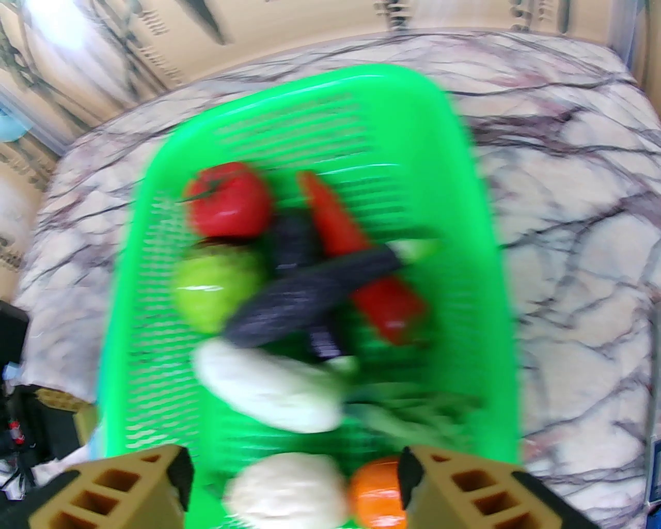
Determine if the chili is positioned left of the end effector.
No

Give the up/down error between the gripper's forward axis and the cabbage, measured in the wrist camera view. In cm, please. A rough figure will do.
Down: 12 cm

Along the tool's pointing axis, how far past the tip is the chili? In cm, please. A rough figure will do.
13 cm

